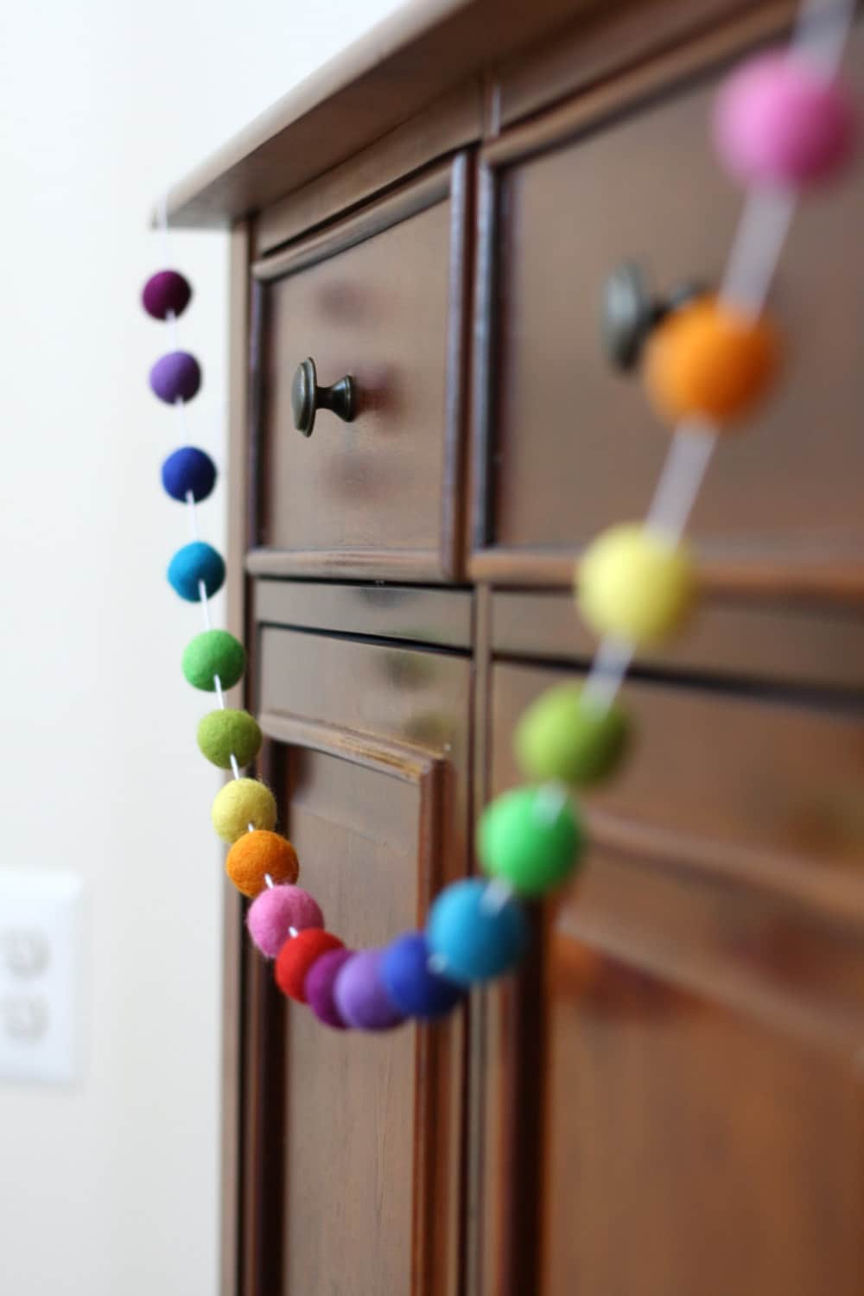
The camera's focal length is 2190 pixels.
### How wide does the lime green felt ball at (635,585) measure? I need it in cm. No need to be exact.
2 cm

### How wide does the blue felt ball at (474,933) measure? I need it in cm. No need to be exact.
2 cm

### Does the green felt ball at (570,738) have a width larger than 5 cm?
no

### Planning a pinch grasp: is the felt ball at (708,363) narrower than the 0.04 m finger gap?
yes

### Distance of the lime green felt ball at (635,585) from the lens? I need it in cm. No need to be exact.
45 cm

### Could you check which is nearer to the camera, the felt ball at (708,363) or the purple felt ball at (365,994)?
the felt ball

